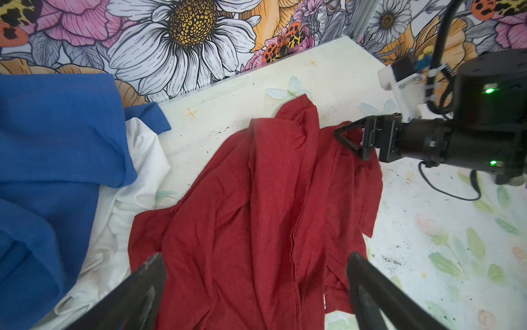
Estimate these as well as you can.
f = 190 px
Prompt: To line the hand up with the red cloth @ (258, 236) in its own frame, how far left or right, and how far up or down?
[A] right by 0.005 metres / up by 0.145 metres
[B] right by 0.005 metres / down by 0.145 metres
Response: [B] right by 0.005 metres / down by 0.145 metres

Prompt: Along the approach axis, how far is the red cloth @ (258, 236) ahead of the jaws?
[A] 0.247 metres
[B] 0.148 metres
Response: [B] 0.148 metres

